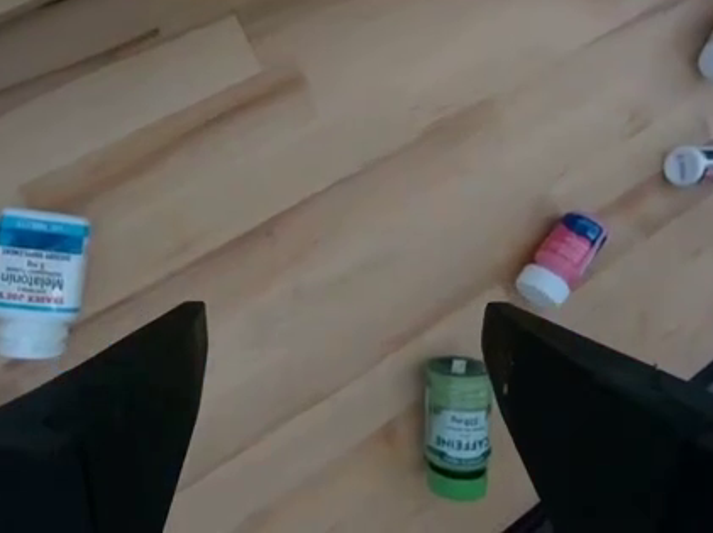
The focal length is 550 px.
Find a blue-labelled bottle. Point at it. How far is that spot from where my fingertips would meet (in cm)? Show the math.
Where the fingertips would meet: pixel (352, 329), depth ≈ 11.0 cm
Blue-labelled bottle: pixel (41, 278), depth ≈ 30.8 cm
Ahead = object depth − fingertip depth = 30.8 − 11.0 = 19.8 cm
Right of the fingertips ≈ -15.7 cm
Down from the fingertips ≈ 0.6 cm
Straight-line distance = √(ahead² + right² + down²) = √(19.8² + (-15.7)² + 0.6²) = 25.3 cm
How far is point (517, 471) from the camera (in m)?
0.469
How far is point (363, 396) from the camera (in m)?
0.419
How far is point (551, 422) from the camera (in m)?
0.083
